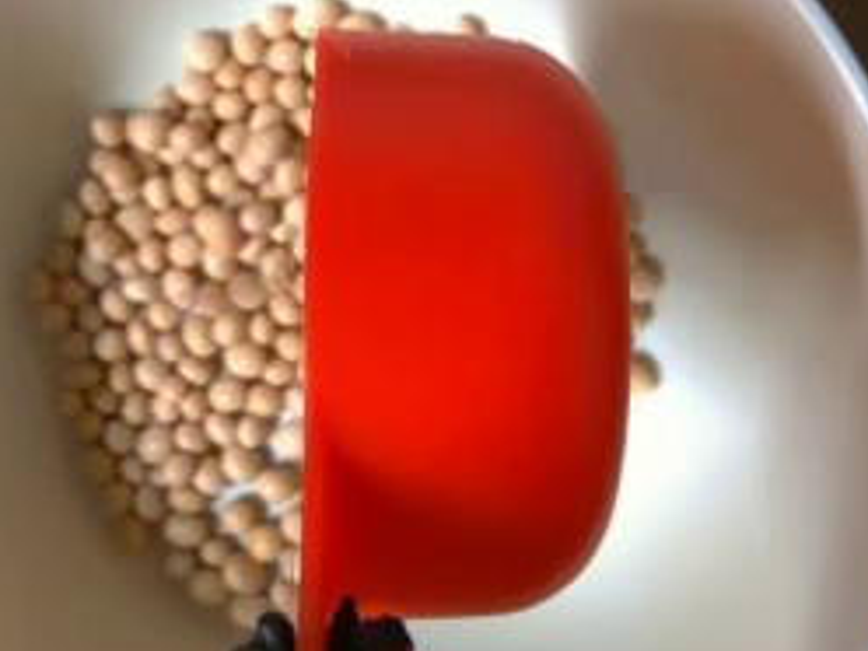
Question: How far should the jaws open to grab the scoop (inches)? Leave out the unit.
Answer: 1.1

Question: Looking at this photo, what's the depth of the scoop (inches)? Leave out the unit.
Answer: 3.9

Question: how big is the scoop lengthwise
Report lengths in inches. Leave out the unit.
Answer: 2.1

